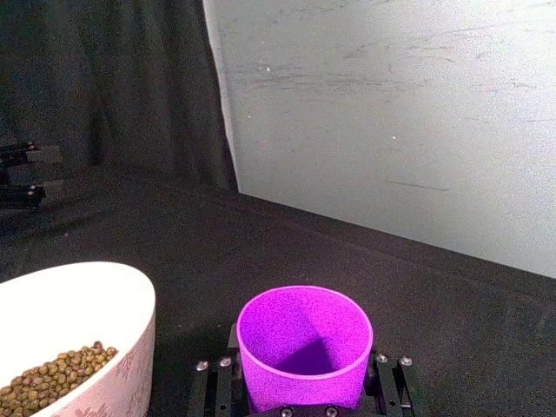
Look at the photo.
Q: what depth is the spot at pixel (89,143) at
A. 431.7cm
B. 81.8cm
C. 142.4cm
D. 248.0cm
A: B
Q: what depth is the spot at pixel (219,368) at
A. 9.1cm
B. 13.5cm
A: B
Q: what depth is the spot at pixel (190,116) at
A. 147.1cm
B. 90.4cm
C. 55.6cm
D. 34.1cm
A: B
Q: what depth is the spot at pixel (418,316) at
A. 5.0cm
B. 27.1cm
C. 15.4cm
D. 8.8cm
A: B
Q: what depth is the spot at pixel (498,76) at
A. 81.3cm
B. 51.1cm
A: B
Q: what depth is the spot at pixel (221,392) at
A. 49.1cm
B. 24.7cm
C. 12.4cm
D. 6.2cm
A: C
